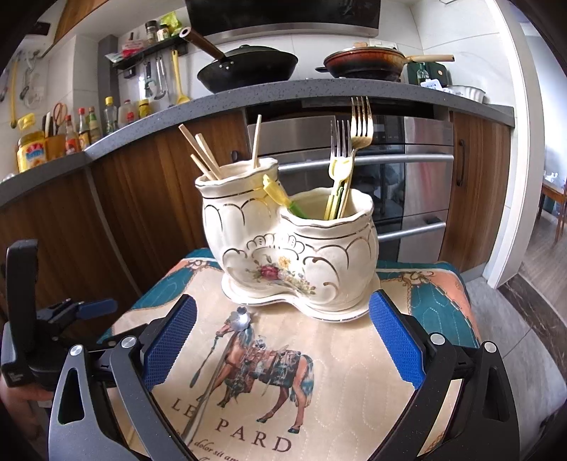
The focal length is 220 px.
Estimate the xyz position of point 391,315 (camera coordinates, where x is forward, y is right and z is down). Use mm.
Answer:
(85, 49, 37)

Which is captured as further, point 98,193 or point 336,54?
point 336,54

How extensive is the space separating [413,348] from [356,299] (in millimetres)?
133

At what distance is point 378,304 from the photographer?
10.0cm

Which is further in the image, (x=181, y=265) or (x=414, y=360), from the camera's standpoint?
(x=181, y=265)

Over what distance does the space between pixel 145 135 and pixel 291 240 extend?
17.67 inches

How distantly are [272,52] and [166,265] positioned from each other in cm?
71.1

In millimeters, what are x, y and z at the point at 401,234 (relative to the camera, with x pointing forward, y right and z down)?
(537, 324, 2)

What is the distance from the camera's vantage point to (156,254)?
0.55 m

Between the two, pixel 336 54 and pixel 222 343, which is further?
pixel 336 54

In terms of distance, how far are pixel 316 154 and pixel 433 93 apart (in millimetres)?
375

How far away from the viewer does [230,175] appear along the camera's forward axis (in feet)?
0.73

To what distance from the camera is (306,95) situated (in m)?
0.38

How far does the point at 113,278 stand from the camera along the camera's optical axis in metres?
0.49

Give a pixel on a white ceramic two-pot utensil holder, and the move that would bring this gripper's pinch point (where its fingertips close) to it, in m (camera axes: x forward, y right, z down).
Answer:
(290,248), offset (0.046, 0.004, -0.025)

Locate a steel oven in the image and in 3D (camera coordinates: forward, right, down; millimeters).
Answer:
(407, 183), at (516, 338, -137)

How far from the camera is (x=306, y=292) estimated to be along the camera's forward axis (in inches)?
7.35

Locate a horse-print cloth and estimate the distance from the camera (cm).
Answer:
(336, 371), 15.6 cm

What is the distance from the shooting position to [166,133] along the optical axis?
1.341 ft

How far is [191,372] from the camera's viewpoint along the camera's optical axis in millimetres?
167
